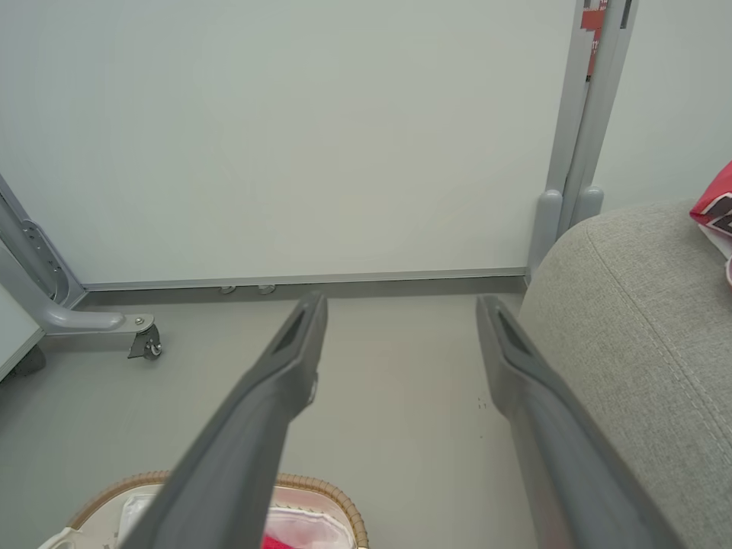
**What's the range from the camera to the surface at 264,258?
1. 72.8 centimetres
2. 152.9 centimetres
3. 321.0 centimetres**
1

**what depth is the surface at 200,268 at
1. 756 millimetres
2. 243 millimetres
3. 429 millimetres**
1

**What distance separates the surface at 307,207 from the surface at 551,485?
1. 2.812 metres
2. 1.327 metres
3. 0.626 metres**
3

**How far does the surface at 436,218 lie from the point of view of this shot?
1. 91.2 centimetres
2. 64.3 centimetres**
2

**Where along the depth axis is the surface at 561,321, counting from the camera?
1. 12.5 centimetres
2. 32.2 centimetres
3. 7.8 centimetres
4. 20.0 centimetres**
2

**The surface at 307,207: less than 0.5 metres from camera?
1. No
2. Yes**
1

